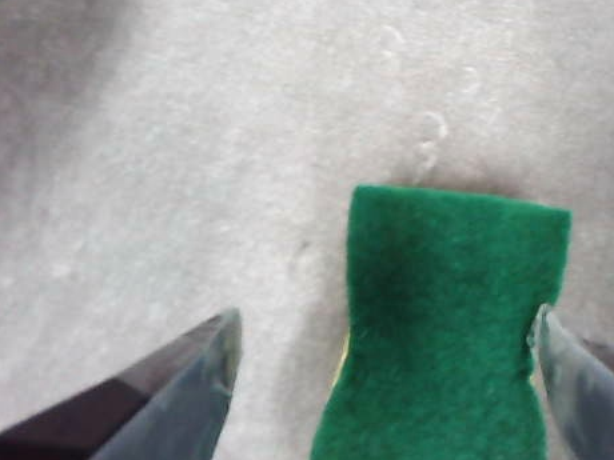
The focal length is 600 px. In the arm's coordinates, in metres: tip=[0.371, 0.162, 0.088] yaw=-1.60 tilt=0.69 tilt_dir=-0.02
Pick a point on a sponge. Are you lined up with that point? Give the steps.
Sponge: at (453, 270)
Going straight down, the gripper lands at: (390, 334)
Gap right in the image ≈ 0.017 m
Gap up in the image ≈ 0.016 m
Image right, in the arm's axes = (cos(yaw), sin(yaw)) = (cos(-1.60), sin(-1.60)) = (-0.029, -1.000)
Image up, in the arm's axes = (-sin(yaw), cos(yaw)) = (1.000, -0.029)
Move = gap right * image right + gap up * image up = 0.017 * (-0.029, -1.000) + 0.016 * (1.000, -0.029) = (0.016, -0.017) m
Goal = tip + move = (0.371, 0.162) + (0.016, -0.017) = (0.387, 0.145) m
Length of the move = sqrt(0.016^2 + (-0.017)^2) = 0.023 m
Lined up (within 0.02 m)? 0.023 >= 0.02, so no
